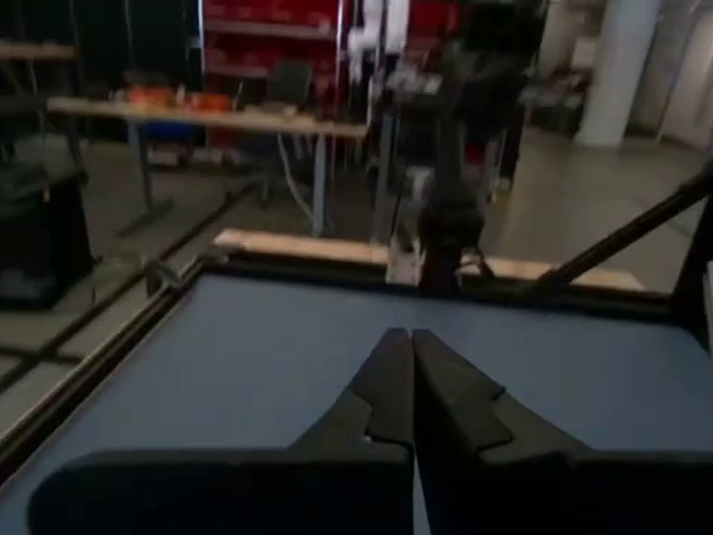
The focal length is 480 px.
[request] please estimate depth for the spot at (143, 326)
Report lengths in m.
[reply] 0.593m
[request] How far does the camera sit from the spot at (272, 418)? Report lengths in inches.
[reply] 18.7in
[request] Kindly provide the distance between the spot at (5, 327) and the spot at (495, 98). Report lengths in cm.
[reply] 236.4cm
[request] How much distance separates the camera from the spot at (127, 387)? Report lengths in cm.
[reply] 50.7cm
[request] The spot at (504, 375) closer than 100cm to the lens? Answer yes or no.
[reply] yes
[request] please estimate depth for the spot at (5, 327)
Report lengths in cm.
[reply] 208.2cm
